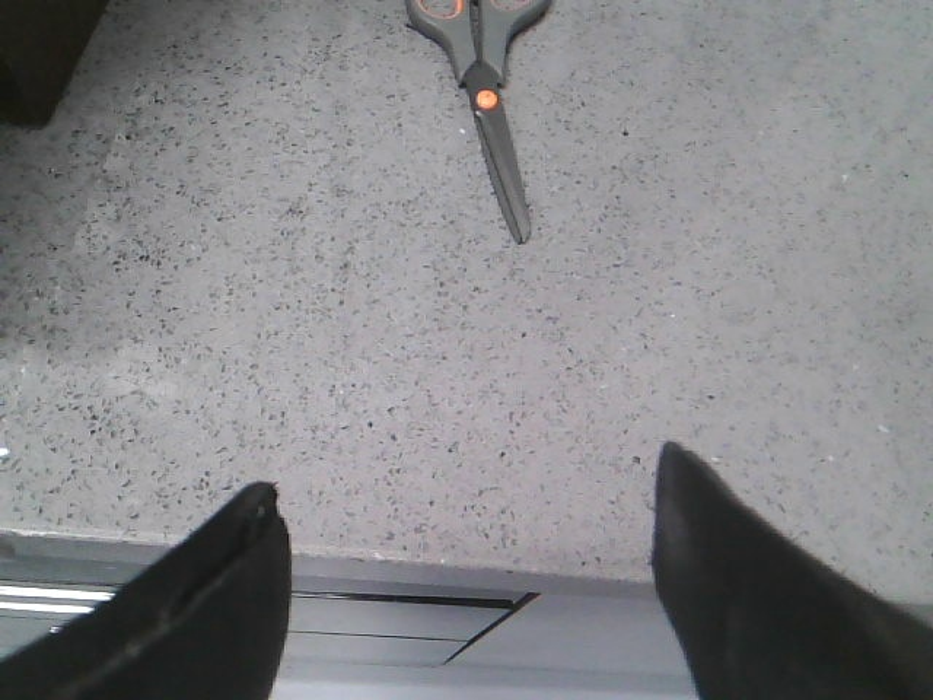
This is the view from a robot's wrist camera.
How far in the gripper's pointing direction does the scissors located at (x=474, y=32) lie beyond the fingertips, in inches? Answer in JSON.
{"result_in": 12.0}
